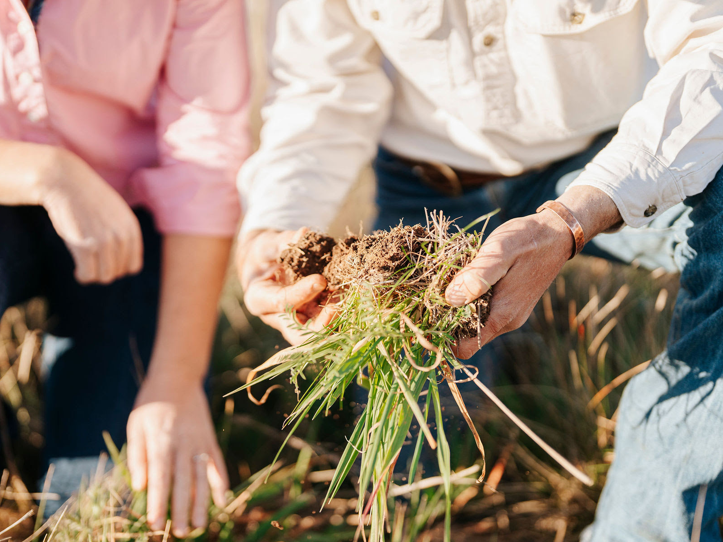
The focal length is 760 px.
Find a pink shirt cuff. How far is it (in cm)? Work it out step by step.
Location: (189, 199)
Edge pixels: (130, 184), (240, 213)
Size in the image = √((240 - 130)² + (213 - 184)²) = 114 px
Actual size ≈ 13.2 cm
Distance from the camera = focal length · actual size / size in the image = 760 · 13.2 / 114 = 88.0 cm
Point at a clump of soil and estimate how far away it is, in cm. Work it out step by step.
Location: (391, 263)
Edge pixels: (284, 250), (490, 293)
Size in the image = √((490 - 284)² + (293 - 250)²) = 210 px
Actual size ≈ 17.9 cm
Distance from the camera = focal length · actual size / size in the image = 760 · 17.9 / 210 = 64.8 cm
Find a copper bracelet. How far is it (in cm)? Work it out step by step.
Location: (567, 221)
Edge pixels: (550, 201), (583, 248)
Size in the image = √((583 - 550)² + (248 - 201)²) = 57 px
Actual size ≈ 4.9 cm
Distance from the camera = focal length · actual size / size in the image = 760 · 4.9 / 57 = 65.3 cm
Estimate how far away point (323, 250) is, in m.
0.716
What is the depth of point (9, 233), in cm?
87.1
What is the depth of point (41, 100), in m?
0.811
